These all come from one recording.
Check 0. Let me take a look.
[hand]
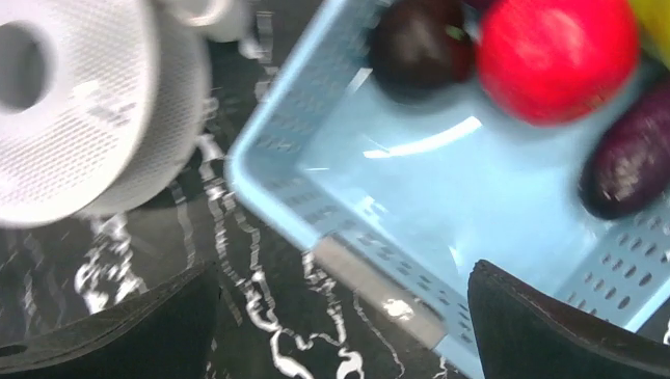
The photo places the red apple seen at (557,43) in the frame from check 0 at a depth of 21.2 centimetres.
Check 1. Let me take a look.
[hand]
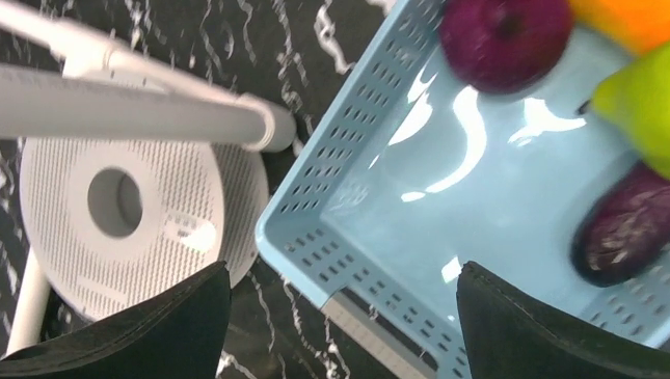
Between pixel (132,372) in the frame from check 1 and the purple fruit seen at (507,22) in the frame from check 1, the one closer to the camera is pixel (132,372) in the frame from check 1.
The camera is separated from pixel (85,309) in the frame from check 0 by 36.2 centimetres.
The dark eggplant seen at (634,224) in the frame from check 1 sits 24.9 centimetres from the camera.
